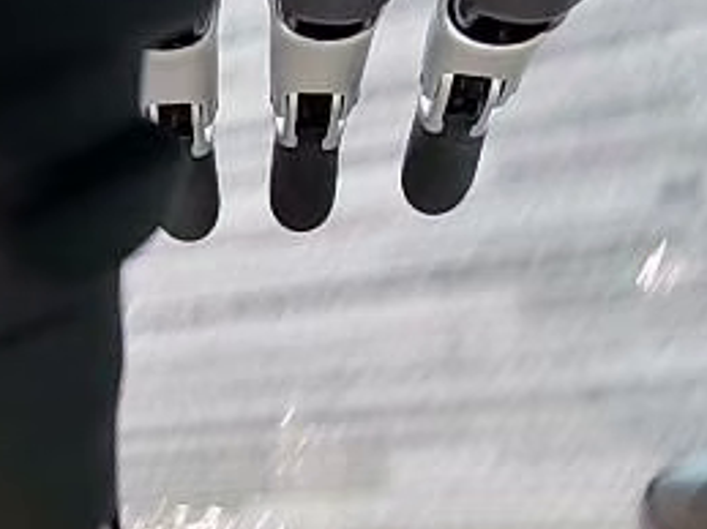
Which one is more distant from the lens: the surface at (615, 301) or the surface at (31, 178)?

The surface at (615, 301), by depth.

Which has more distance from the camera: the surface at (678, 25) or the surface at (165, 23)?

The surface at (678, 25) lies farther out.

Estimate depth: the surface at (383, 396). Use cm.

About 59 centimetres from the camera.

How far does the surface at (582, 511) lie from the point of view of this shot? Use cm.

Approximately 55 centimetres.

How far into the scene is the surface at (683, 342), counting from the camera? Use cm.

About 56 centimetres from the camera.

